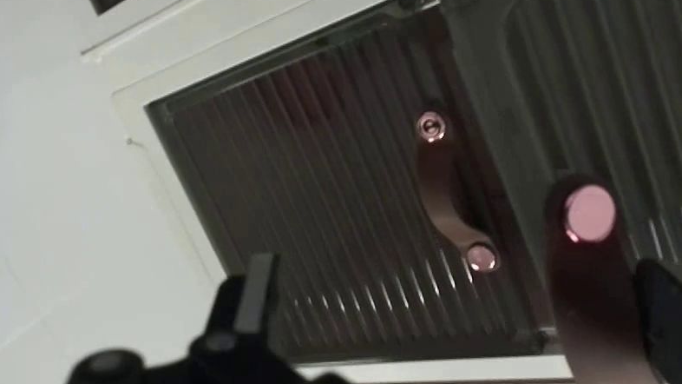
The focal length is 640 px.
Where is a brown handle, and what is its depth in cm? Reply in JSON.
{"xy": [464, 235], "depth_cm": 32.7}
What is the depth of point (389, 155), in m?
0.34
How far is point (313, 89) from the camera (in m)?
0.35
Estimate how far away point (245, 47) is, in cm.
35.1
